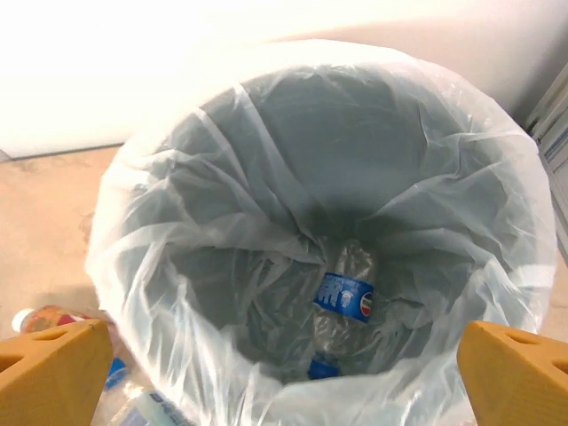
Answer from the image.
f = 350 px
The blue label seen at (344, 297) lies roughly three hundred three millimetres from the fingertips.
